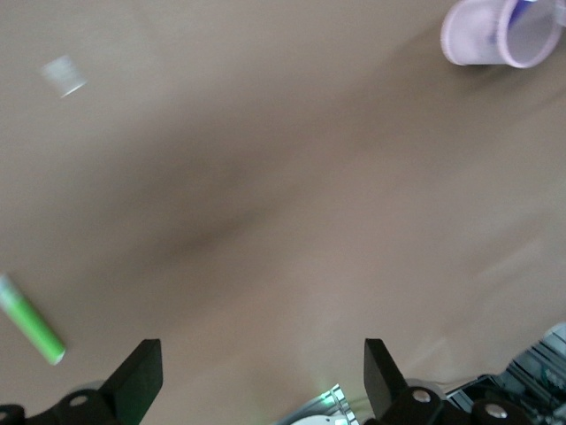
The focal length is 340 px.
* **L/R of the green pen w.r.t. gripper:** left
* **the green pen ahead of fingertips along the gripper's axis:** 240 mm
